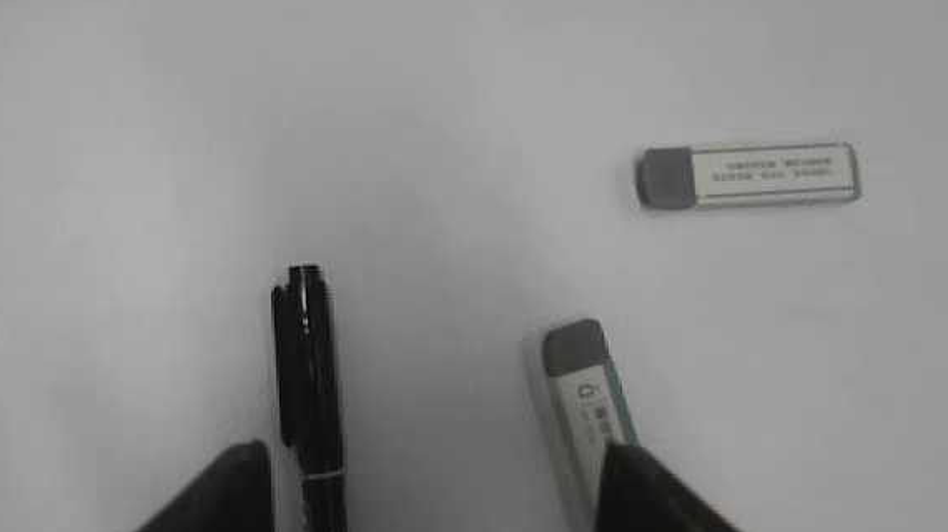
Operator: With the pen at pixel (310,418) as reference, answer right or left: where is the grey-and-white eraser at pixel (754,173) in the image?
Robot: right
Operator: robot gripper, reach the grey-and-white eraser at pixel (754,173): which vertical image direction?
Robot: up
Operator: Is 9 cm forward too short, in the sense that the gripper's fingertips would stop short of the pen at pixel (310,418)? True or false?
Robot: false
